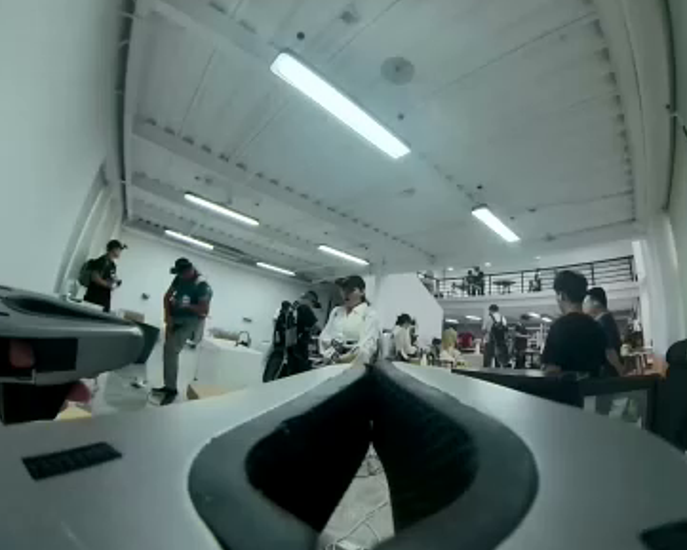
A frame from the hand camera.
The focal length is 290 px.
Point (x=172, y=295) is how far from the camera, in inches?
Roughly 133.7 inches.

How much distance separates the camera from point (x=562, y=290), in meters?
Roughly 1.569 meters.

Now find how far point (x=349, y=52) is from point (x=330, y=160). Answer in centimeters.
Roughly 153.0 centimeters.

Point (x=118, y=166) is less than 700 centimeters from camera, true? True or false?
True.

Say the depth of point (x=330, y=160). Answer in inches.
Roughly 126.3 inches.

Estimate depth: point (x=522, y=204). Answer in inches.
Roughly 133.1 inches.

